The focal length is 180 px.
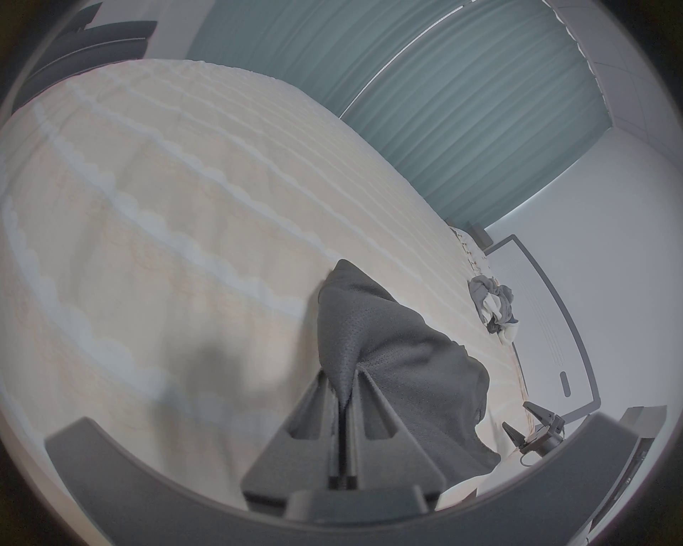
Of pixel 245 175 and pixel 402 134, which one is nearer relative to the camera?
pixel 245 175

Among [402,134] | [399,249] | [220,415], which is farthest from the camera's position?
[402,134]

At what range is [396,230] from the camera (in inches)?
14.44

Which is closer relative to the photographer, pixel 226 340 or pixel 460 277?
pixel 226 340

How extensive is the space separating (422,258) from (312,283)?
0.320 meters

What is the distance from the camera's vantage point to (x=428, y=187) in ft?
4.734

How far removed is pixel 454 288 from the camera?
46.1 cm

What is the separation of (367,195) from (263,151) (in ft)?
0.727

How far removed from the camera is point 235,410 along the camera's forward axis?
2.86 inches

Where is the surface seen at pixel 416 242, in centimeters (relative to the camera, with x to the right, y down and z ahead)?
(18.2, -7.4, 42.2)

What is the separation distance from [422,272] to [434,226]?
1.998 feet

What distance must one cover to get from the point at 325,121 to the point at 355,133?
16.48 inches

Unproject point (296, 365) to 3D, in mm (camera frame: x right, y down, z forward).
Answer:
(-28, 58, 108)

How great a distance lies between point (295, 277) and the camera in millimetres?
144

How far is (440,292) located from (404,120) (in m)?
1.425

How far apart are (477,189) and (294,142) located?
5.847 feet

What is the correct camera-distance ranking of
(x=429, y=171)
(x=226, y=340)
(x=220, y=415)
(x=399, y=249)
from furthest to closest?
(x=429, y=171) > (x=399, y=249) > (x=226, y=340) > (x=220, y=415)

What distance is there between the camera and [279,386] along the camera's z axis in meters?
0.094

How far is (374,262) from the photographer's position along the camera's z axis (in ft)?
0.777

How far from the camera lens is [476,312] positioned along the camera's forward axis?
537 mm

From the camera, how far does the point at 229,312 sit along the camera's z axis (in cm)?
9.8

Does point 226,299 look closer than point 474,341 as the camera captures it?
Yes

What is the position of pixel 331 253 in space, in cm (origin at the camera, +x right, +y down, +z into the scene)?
(-0.9, -2.1, 19.0)
